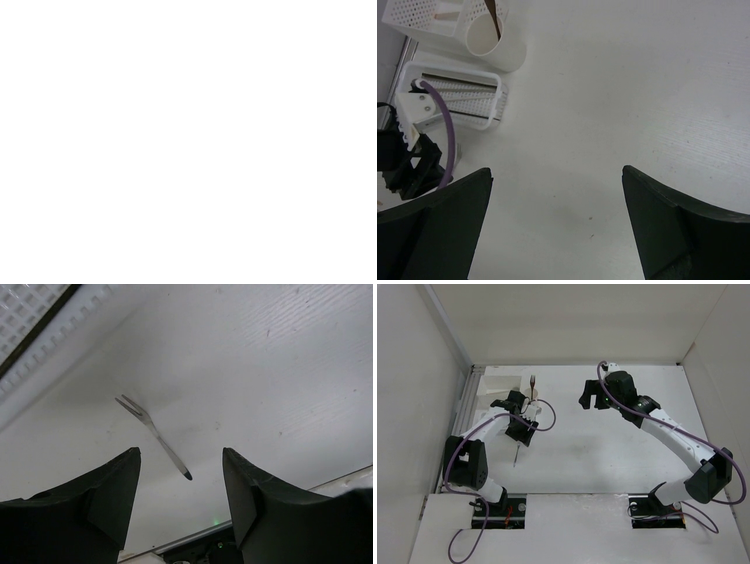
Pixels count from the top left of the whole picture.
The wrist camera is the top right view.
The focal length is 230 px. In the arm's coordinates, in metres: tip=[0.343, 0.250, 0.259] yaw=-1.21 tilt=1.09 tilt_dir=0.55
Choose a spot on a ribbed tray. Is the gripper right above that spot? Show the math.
Ribbed tray: at (459, 96)
Going straight down, the gripper lands at: (611, 178)
Error right in the picture ≈ -0.309 m
Error up in the picture ≈ 0.176 m
Picture right, in the arm's axes = (cos(yaw), sin(yaw)) = (cos(-1.21), sin(-1.21)) = (0.353, -0.936)
Picture up, in the arm's axes = (-sin(yaw), cos(yaw)) = (0.936, 0.353)
Move = error right × picture right + error up × picture up = -0.309 × (0.353, -0.936) + 0.176 × (0.936, 0.353) = (0.056, 0.351) m
Target = tip + move = (0.343, 0.250) + (0.056, 0.351) = (0.399, 0.601) m
Length of the move = √(0.056² + 0.351²) = 0.355 m
Lined up (within 0.02 m)? 0.355 ≥ 0.02, so no
